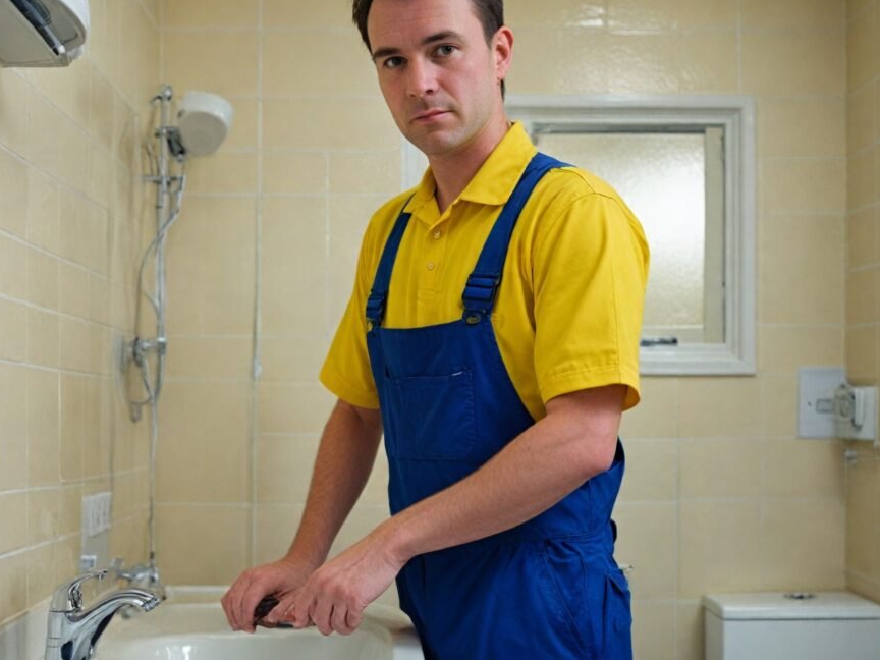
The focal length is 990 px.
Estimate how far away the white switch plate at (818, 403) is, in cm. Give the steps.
Edges: (821, 366), (821, 439)
Real size ≈ 18.2 cm
Size in pixels = 439 - 366 = 73 px
Distance = focal length * real size / size in pixels = 990 * 18.2 / 73 = 246.8 cm
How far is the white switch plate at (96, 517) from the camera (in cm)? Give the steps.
Edges: (96, 492), (96, 536)
Real size ≈ 8.2 cm
Size in pixels = 536 - 492 = 44 px
Distance = focal length * real size / size in pixels = 990 * 8.2 / 44 = 184.5 cm
